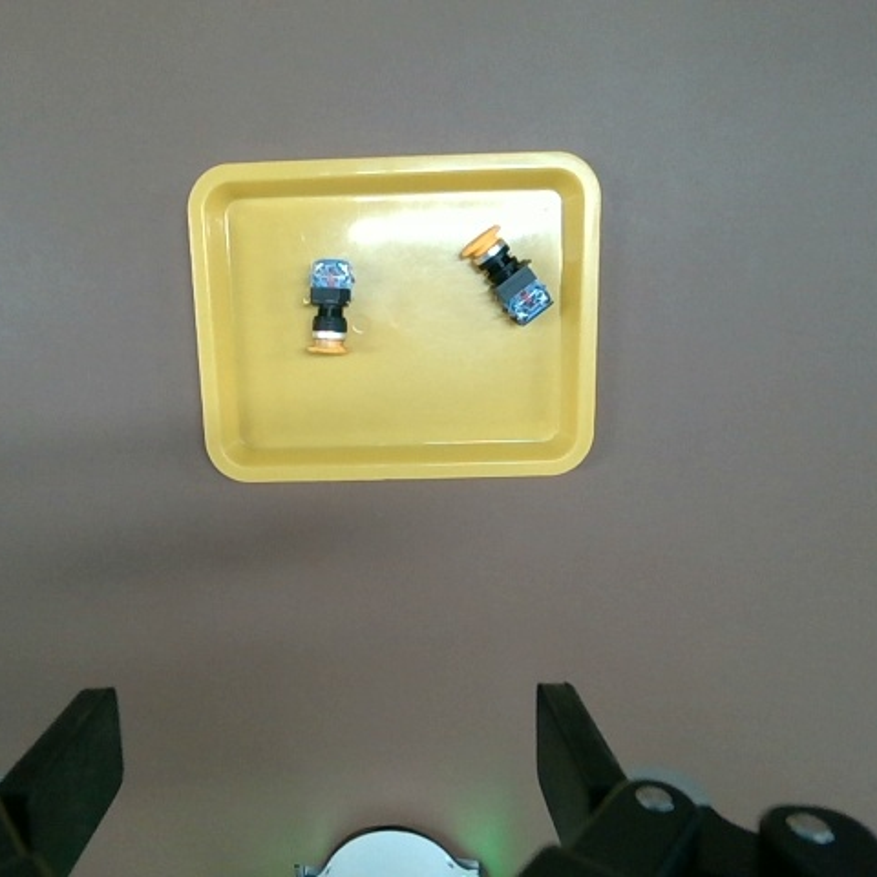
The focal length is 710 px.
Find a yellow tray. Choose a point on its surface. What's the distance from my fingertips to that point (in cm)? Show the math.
Where the fingertips would meet: at (328, 698), depth ≈ 16.4 cm
Yellow tray: at (410, 412), depth ≈ 62.6 cm
Ahead = object depth - fingertip depth = 62.6 - 16.4 = 46.2 cm
Right of the fingertips ≈ 4.2 cm
Down from the fingertips ≈ -8.6 cm
Distance = sqrt(ahead^2 + right^2 + down^2) = sqrt(46.2^2 + 4.2^2 + (-8.6)^2) = 47.2 cm
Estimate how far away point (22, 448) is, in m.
0.645
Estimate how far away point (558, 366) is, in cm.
61.3
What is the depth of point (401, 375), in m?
0.620
